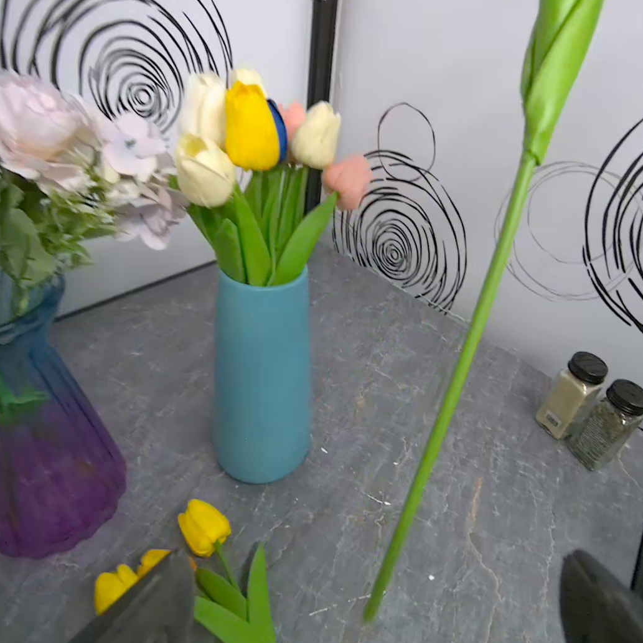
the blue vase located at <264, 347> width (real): 8.2 centimeters
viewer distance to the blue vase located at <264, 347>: 33.6 centimeters
